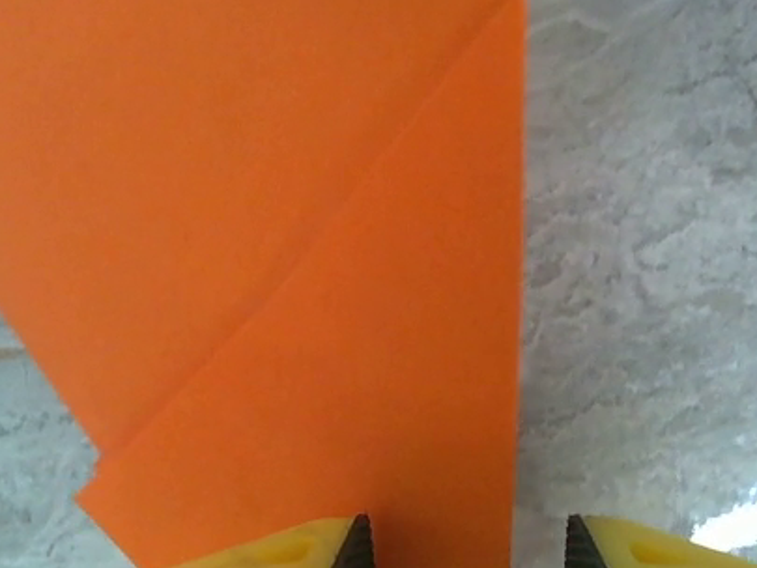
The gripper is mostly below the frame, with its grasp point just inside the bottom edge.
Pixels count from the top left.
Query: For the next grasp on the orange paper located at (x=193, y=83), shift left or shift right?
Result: left
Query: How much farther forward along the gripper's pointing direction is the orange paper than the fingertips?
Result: 5 cm
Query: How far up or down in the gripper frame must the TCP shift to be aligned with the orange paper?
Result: up 5 cm
